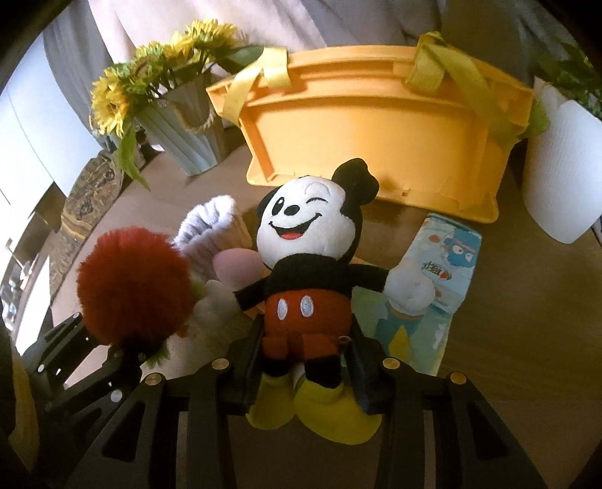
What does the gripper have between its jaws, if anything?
A Mickey Mouse plush
depth from camera for the spot at pixel (304, 223)
Measure in centimetres. No need to be exact.
about 11 centimeters
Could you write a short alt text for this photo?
A winking Mickey Mouse plush between black gripper jaws, in front of a yellow bin and a pot of yellow flowers.
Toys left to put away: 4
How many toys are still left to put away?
4 toys
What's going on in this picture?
A black gripper is at a Mickey Mouse plush on a brown table, with a fluffy red ball, a light blue pack, a yellow bin and potted plants around it.
Compared with the mouse plush at (312, 278), is the point at (447, 263) farther from the camera? True or false?
true
